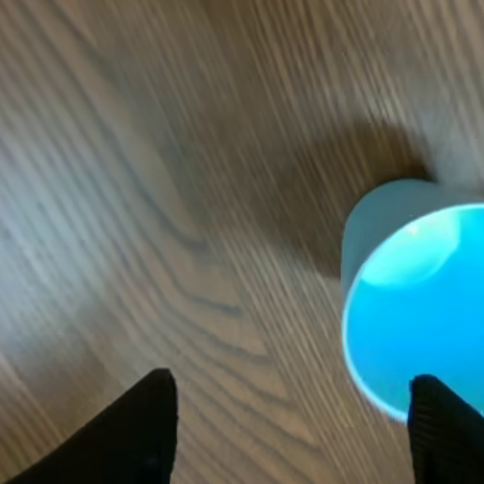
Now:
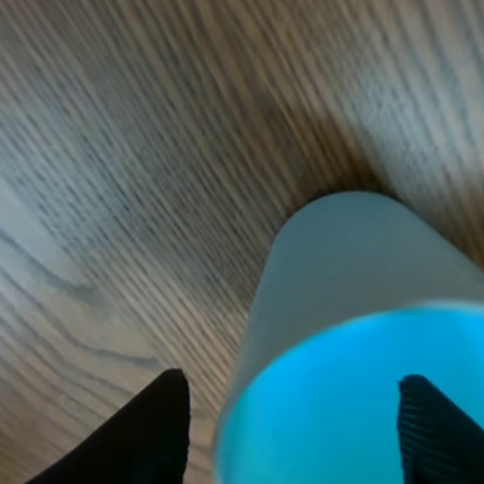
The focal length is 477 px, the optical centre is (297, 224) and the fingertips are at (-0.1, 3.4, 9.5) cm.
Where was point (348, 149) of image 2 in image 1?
[410, 149]
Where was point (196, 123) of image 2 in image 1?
[305, 119]
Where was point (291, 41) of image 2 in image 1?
[380, 70]
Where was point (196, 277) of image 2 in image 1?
[285, 240]
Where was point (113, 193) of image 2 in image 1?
[234, 167]
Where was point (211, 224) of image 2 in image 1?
[303, 198]
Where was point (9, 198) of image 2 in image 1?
[156, 164]
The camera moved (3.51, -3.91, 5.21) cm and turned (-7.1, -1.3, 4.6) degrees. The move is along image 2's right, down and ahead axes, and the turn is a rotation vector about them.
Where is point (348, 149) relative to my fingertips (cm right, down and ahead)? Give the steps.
In image 1: (410, 149)
Lens distortion: small
With the camera's turn undone = (410, 149) rotated by (7.1, 1.3, -4.6) degrees = (416, 77)
Shift in y = 77 - 149 = -72 px
Pixels from centre = 77 - 224 = -147 px
Depth = (focal length · move down - pixels from centre · move ahead) / shift = (477 · (-3.91) - (-147) · 5.21) / (-72) = (-1865.07 - (-765.87)) / (-72) = -1099.2 / (-72) = 15.3 cm
Right of the camera = (x - centre x) · depth / focal length = (348 - 297) · 15.3 / 477 = 1.6 cm
Down from the camera = (y - centre y) · depth / focal length = (149 - 224) · 15.3 / 477 = -2.4 cm
From the fingertips = (right, down, depth) - fingertips = (1.6, -2.4, 15.3) - (-0.1, 3.4, 9.5) = (1.7, -5.8, 5.8) cm
Between the fingers? no
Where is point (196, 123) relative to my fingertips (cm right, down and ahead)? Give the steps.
In image 1: (305, 119)
Lens distortion: small
With the camera's turn undone = (305, 119) rotated by (7.1, 1.3, -4.6) degrees = (305, 54)
Shift in x = 305 - 196 = 109 px
Pixels from centre = 305 - 297 = 8 px
Depth = (focal length · move right - pixels from centre · move ahead) / shift = (477 · 3.51 - 8 · 5.21) / 109 = (1674.27 - 41.68) / 109 = 1632.59 / 109 = 15.0 cm
Right of the camera = (x - centre x) · depth / focal length = (196 - 297) · 15.0 / 477 = -3.2 cm
Down from the camera = (y - centre y) · depth / focal length = (123 - 224) · 15.0 / 477 = -3.2 cm
From the fingertips = (right, down, depth) - fingertips = (-3.2, -3.2, 15.0) - (-0.1, 3.4, 9.5) = (-3.1, -6.6, 5.5) cm
Between the fingers? no
